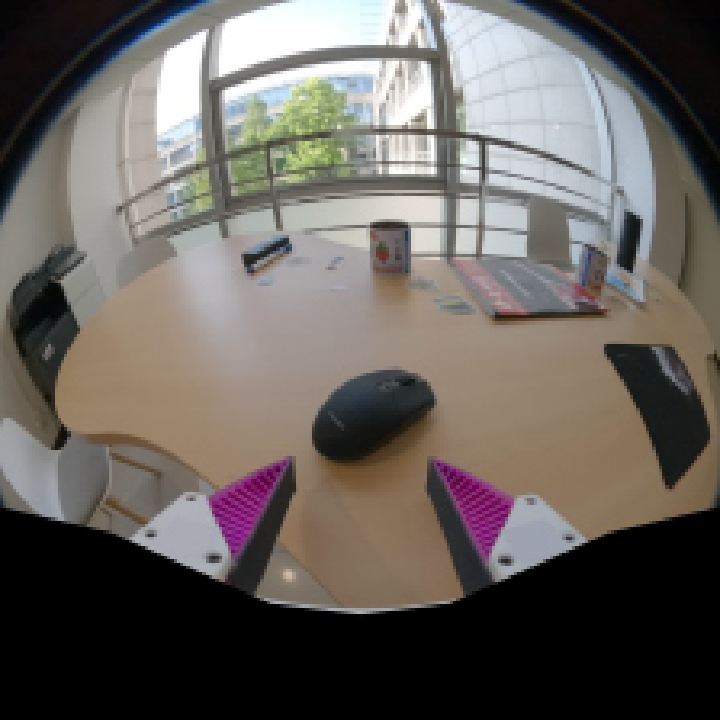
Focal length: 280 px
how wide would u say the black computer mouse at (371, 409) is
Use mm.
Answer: about 60 mm
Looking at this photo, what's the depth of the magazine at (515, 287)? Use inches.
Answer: about 16.0 in
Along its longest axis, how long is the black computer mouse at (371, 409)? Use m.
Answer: about 0.105 m
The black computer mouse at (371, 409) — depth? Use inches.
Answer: about 8.4 in
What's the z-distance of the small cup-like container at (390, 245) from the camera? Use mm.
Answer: about 424 mm
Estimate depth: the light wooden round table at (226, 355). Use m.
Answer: about 0.331 m
